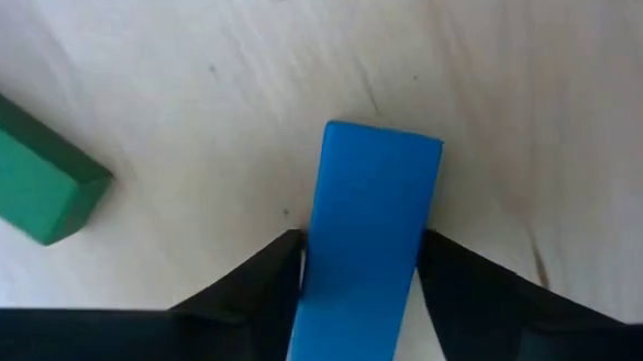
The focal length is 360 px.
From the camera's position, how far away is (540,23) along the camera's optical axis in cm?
8.7

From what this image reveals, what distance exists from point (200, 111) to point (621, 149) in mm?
111

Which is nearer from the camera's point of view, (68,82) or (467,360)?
(467,360)

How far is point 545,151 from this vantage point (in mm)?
93

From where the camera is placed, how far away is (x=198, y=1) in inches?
3.53

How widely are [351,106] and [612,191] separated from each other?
73 mm

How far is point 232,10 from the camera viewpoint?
90 mm

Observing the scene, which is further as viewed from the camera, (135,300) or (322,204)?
(135,300)

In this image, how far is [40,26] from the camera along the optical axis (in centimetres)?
9.3

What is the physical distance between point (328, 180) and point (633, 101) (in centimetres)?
7.9

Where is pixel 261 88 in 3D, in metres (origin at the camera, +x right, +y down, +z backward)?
(-0.016, -0.024, -0.094)

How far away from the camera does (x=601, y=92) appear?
0.294ft

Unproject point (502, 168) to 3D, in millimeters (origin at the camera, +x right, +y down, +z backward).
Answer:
(48, -3, -95)

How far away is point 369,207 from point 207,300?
0.139 feet

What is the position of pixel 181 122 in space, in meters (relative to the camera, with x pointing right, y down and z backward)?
(-0.038, -0.016, -0.097)

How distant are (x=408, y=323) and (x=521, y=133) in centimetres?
6.3

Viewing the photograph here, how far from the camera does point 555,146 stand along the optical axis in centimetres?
9.3

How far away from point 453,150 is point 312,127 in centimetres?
3.8

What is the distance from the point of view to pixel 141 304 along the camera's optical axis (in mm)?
110

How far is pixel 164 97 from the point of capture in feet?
0.313

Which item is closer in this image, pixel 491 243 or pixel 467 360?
pixel 467 360
